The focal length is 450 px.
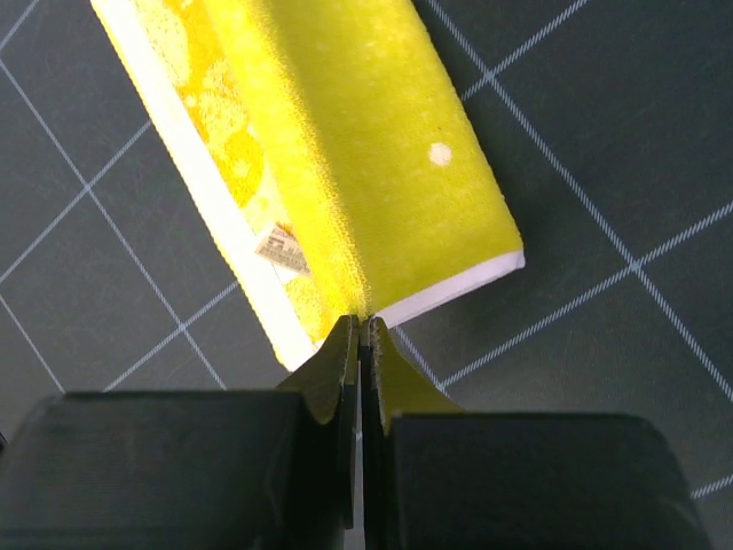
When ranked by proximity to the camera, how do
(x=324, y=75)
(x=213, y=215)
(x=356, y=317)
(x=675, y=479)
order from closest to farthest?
(x=675, y=479)
(x=356, y=317)
(x=324, y=75)
(x=213, y=215)

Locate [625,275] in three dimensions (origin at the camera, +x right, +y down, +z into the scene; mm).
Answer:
(117, 0, 201)

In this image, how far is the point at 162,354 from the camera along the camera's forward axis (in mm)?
274

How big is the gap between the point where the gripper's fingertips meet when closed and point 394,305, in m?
0.023

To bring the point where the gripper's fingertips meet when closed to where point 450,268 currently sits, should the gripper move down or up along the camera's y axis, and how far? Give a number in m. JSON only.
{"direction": "up", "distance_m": 0.020}

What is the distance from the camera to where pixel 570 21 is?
19.4cm

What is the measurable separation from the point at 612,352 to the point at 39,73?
14.08 inches

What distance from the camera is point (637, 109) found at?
0.630 feet

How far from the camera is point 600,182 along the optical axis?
7.84 inches

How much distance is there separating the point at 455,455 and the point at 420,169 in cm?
15.6

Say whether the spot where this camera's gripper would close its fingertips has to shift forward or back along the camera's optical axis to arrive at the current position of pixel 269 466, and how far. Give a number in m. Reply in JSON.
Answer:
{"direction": "back", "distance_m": 0.116}

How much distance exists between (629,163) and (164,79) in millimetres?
237

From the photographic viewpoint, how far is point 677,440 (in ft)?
0.671

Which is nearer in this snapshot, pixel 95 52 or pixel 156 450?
pixel 156 450

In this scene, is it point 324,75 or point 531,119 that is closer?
point 324,75

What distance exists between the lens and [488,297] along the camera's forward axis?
0.218m

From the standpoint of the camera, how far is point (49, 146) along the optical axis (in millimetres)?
276

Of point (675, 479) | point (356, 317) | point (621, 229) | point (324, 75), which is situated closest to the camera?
point (675, 479)

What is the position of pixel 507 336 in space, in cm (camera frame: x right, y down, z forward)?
(6.8, 3.0, 21.8)

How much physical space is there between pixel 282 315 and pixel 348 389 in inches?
6.19

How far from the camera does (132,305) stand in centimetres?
27.5

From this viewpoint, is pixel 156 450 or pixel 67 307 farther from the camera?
pixel 67 307

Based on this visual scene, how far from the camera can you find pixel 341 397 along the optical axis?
82mm

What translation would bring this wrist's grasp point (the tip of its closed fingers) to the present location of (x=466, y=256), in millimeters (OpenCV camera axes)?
(41, -25, 26)

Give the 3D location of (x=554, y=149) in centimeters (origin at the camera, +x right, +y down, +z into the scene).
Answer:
(8.5, -5.7, 20.2)

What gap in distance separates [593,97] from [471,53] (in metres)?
0.058

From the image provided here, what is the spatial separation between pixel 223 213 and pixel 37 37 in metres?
0.166
